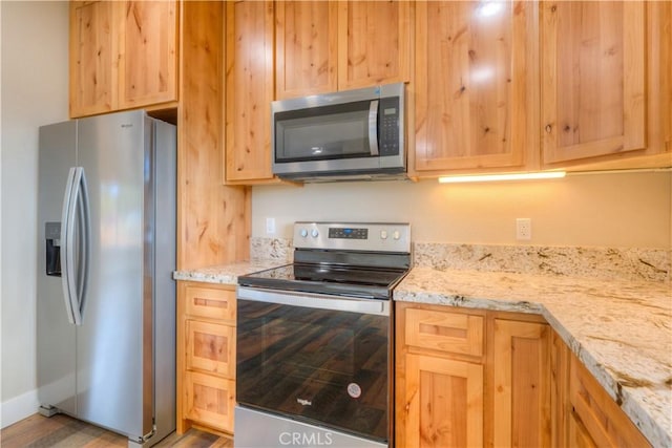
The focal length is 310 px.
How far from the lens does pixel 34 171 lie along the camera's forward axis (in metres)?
1.91

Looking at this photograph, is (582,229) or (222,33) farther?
(222,33)

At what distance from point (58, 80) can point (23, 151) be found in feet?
1.70

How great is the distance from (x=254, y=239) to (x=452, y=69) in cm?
161

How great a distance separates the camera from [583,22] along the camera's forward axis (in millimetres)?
1182

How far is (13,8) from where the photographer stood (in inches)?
71.7

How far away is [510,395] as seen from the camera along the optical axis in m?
1.16

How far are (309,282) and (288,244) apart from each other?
2.51 ft

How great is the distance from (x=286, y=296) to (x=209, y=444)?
38.0 inches

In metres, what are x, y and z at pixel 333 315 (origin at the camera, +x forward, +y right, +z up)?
(1.35, -0.01, -0.39)

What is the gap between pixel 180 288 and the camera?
1.75m

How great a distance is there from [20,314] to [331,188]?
2.03 m

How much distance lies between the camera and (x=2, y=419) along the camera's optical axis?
68.9 inches

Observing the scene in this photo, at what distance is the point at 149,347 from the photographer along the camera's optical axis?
1610 mm

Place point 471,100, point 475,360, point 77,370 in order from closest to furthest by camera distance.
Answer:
point 475,360, point 471,100, point 77,370

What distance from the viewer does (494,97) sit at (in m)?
1.44

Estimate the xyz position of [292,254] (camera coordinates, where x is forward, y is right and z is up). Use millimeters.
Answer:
(2123, -297, -208)

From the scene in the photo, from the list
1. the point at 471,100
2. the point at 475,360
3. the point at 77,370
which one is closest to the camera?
the point at 475,360

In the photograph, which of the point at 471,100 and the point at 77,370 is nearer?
the point at 471,100

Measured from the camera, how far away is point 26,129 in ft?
6.15

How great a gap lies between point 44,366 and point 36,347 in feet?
0.46

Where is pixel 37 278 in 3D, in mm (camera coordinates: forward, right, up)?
(1895, -1817, -332)
